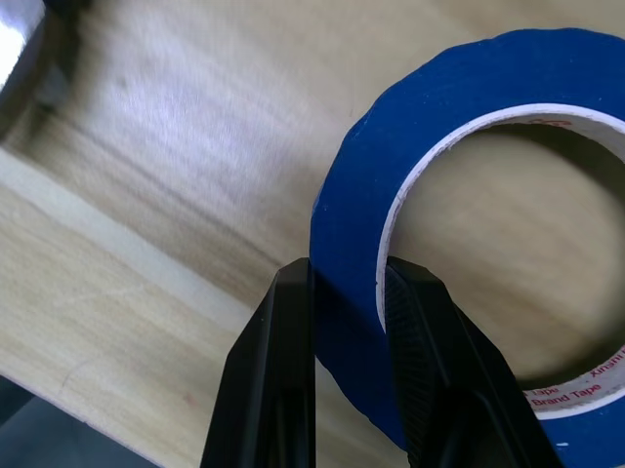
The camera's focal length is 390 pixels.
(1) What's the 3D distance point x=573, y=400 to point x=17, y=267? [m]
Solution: ~0.163 meters
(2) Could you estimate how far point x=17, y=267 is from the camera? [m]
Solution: Around 0.116 meters.
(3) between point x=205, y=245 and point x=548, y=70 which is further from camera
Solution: Point x=205, y=245.
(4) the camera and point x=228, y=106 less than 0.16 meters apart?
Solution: yes
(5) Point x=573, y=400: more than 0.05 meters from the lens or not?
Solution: yes
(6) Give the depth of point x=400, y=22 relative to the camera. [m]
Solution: Roughly 0.111 meters.
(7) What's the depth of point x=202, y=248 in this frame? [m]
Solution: Depth: 0.117 meters.
